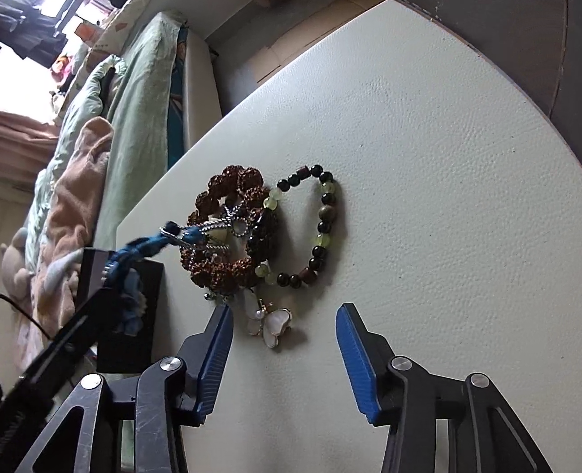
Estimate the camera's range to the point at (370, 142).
15.1 centimetres
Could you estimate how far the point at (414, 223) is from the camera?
12.7 centimetres
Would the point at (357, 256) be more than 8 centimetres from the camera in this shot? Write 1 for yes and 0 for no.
1
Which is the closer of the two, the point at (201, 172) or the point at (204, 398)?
the point at (204, 398)
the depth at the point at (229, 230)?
20.0 centimetres
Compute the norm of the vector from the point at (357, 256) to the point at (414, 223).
3.5 centimetres
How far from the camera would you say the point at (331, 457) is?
11.6 centimetres
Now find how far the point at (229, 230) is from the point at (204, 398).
14.5 centimetres
